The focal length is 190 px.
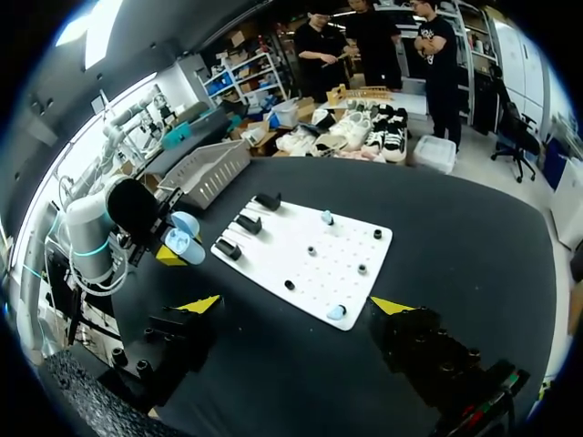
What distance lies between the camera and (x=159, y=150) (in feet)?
7.36

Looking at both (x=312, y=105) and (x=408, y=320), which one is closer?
(x=408, y=320)

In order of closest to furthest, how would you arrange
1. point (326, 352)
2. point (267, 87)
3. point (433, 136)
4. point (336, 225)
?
point (326, 352) → point (336, 225) → point (433, 136) → point (267, 87)

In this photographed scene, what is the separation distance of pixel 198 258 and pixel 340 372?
0.21 m

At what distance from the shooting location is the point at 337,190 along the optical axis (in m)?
0.36

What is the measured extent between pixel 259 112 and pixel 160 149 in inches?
72.00

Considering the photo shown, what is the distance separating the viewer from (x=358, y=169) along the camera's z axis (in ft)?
1.27

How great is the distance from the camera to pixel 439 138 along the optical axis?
112.6 cm

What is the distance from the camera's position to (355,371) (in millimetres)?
169

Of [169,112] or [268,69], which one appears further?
[268,69]

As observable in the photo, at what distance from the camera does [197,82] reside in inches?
131.45

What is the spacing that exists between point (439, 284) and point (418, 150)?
1.32 m

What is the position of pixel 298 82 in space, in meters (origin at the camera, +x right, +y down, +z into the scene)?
(0.049, -2.641, 2.736)

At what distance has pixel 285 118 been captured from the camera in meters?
1.80

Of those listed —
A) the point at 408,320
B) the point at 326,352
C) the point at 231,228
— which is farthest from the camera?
the point at 231,228

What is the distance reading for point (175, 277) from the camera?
0.36 metres

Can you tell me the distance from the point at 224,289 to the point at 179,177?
23.59 inches

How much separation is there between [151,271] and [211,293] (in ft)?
0.85

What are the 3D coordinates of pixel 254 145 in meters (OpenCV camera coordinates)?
(-0.399, -0.813, 1.719)

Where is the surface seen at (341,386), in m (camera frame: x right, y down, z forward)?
(0.052, 0.182, 0.162)

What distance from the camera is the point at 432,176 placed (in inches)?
12.16

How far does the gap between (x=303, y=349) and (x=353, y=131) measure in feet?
3.11
